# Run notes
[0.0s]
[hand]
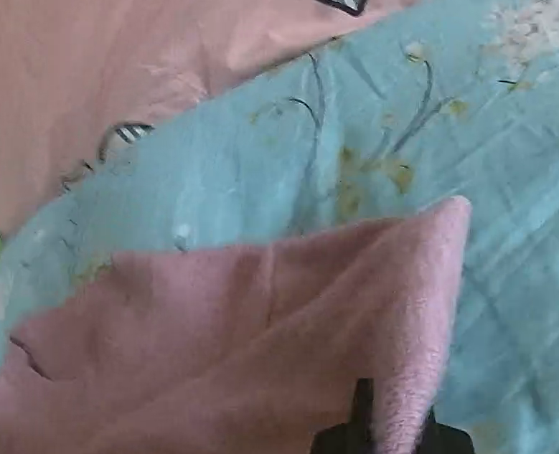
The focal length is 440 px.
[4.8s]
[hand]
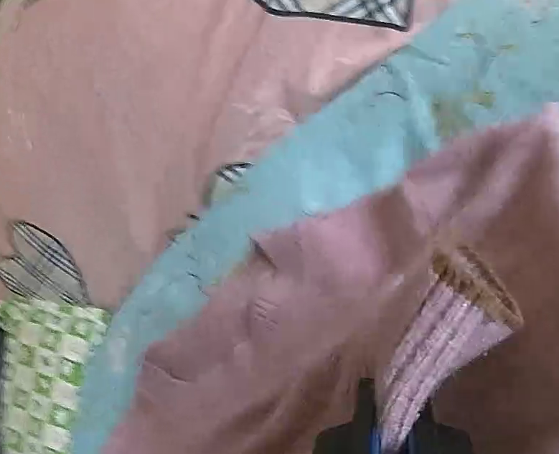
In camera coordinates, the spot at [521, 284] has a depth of 14.2 cm.
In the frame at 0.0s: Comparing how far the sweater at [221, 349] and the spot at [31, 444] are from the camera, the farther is the spot at [31, 444].
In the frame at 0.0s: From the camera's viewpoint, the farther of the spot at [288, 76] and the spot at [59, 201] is the spot at [59, 201].
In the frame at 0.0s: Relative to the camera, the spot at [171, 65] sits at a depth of 35.6 cm.
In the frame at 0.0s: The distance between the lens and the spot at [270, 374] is 16.0 cm.
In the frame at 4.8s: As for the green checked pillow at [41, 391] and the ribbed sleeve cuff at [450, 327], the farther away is the green checked pillow.
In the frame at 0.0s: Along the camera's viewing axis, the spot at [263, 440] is 14.9 cm out.
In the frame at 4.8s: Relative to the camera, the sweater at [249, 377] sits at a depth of 27.8 cm.
